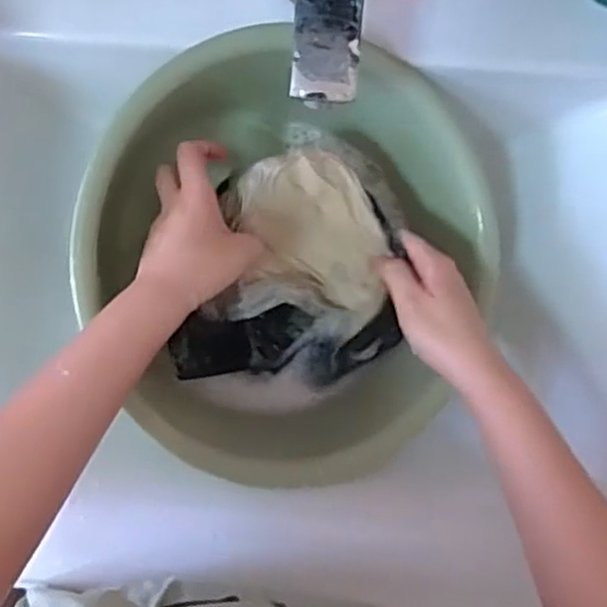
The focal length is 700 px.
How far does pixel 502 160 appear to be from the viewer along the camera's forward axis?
61.9 cm

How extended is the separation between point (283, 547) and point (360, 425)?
10.4 cm

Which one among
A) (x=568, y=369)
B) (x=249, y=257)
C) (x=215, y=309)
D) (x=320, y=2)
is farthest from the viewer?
(x=568, y=369)

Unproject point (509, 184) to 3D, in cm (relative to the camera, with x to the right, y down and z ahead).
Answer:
(17.5, -10.3, 61.7)

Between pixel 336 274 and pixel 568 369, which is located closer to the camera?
pixel 336 274

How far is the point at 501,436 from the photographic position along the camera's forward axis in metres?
0.446

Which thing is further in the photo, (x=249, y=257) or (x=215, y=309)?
(x=215, y=309)

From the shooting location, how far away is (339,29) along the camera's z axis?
38.4 cm

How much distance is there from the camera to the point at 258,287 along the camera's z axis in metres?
0.488

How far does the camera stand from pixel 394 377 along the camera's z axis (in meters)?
0.542

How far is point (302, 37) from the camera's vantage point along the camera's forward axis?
0.384 m

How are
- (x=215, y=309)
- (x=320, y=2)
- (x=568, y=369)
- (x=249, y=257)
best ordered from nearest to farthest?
(x=320, y=2)
(x=249, y=257)
(x=215, y=309)
(x=568, y=369)

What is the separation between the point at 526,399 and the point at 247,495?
0.189 meters

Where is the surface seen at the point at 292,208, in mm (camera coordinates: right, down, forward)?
(-9, -68, 500)

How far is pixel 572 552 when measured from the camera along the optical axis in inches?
16.11

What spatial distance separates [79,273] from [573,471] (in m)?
0.308

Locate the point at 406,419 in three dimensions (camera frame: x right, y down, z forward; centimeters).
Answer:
(7.1, 8.0, 51.9)

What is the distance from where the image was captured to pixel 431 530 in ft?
1.577

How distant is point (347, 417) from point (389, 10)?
299 mm

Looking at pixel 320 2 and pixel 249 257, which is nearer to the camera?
pixel 320 2

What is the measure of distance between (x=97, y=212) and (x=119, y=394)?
115 mm

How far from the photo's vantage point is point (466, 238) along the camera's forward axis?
55.6 cm

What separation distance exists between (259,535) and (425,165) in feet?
0.954
